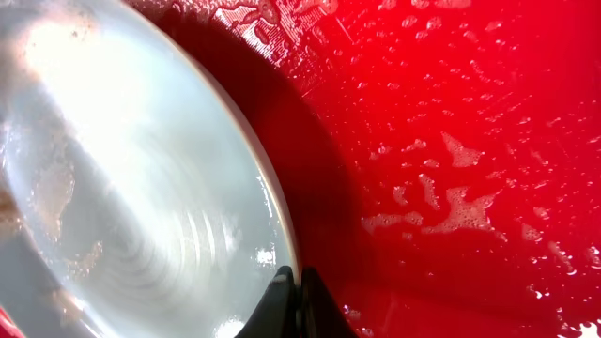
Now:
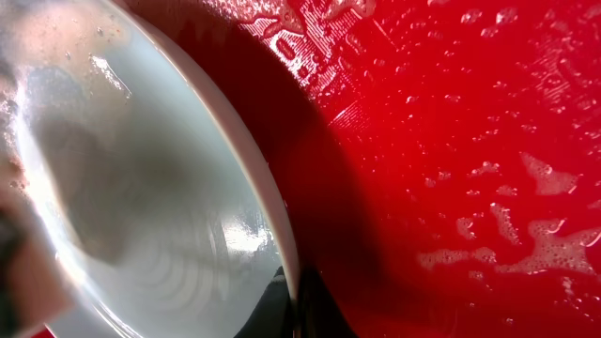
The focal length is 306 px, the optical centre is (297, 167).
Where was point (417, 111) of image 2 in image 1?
[366, 94]
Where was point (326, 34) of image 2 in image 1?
[296, 25]
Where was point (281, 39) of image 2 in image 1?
[258, 26]
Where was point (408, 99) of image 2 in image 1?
[360, 84]
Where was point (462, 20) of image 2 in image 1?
[403, 23]
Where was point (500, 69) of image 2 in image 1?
[429, 64]
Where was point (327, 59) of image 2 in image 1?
[296, 47]
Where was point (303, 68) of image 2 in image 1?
[275, 52]
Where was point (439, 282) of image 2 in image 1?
[377, 242]
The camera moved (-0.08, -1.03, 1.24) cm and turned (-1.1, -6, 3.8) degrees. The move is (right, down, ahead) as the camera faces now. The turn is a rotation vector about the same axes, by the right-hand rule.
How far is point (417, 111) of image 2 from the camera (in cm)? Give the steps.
In image 1: (366, 94)
Lens distortion: small
With the camera's turn undone = (366, 94) rotated by (1.1, 6, -3.8) degrees = (396, 80)
Parallax in y = 80 - 111 = -31 px
Pixels from centre = 80 - 167 = -87 px
Depth = (focal length * move down - pixels from centre * move ahead) / parallax = (306 * (-1.03) - (-87) * 1.24) / (-31) = (-315.18 - (-107.88)) / (-31) = -207.3 / (-31) = 6.7 cm
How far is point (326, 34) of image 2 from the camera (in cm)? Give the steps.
In image 1: (296, 25)
Lens distortion: small
With the camera's turn undone = (296, 25) rotated by (1.1, 6, -3.8) degrees = (319, 17)
Parallax in y = 17 - 34 = -17 px
Pixels from centre = 17 - 167 = -150 px
Depth = (focal length * move down - pixels from centre * move ahead) / parallax = (306 * (-1.03) - (-150) * 1.24) / (-17) = (-315.18 - (-186)) / (-17) = -129.18 / (-17) = 7.6 cm
